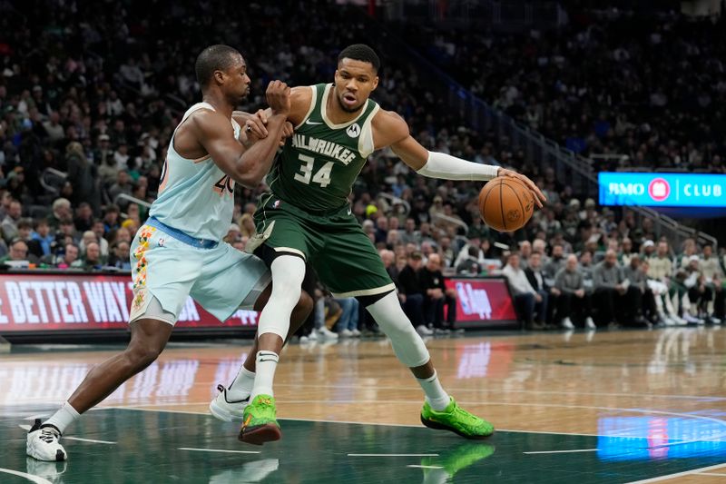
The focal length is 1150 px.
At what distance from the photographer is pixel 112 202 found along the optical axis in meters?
18.4

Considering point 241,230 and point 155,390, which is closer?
point 155,390

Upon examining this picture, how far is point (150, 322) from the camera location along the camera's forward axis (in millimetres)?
5844

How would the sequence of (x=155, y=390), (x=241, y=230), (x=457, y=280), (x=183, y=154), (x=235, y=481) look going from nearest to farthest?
(x=235, y=481)
(x=183, y=154)
(x=155, y=390)
(x=241, y=230)
(x=457, y=280)

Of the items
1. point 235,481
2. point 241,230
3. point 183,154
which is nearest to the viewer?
point 235,481

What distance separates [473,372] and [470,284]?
8.75 meters

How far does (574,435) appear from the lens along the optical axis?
261 inches

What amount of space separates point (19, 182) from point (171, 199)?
12336 millimetres

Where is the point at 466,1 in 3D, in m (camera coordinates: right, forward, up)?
(3.27, 36.53, 7.63)

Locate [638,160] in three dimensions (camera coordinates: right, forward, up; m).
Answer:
(7.41, 30.97, 2.20)

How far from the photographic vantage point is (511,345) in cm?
1611

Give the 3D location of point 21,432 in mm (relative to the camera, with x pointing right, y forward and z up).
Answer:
(-2005, 6754, -1118)

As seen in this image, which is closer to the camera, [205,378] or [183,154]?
[183,154]

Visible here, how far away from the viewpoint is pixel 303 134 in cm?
641

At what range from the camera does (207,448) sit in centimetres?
614

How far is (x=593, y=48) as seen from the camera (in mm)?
36250

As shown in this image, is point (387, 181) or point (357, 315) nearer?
point (357, 315)

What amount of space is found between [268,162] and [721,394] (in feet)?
16.1

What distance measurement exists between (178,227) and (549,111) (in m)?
27.5

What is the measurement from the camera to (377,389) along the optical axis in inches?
376

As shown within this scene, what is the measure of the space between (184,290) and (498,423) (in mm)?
2381

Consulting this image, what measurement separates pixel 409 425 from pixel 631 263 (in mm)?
16224

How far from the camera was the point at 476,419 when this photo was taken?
6.59 m
